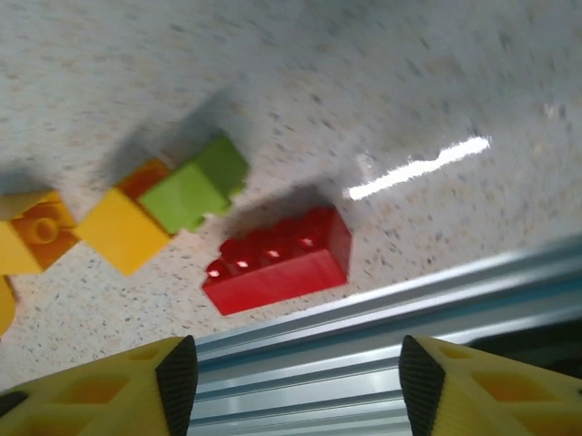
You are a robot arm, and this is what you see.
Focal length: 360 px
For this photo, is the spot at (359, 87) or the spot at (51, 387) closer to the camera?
The spot at (51, 387) is the nearer one.

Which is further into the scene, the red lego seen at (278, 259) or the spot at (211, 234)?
The spot at (211, 234) sits farther back.

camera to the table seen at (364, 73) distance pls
I'd estimate 12.8 centimetres.

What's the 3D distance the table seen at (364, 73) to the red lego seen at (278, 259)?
About 7.7 centimetres.

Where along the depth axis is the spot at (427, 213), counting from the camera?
Approximately 15.1 centimetres.

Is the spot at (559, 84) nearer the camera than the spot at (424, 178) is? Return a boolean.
true

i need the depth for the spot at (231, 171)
It's 14.3 centimetres away.

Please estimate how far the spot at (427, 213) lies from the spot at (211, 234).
Roughly 10.4 centimetres.

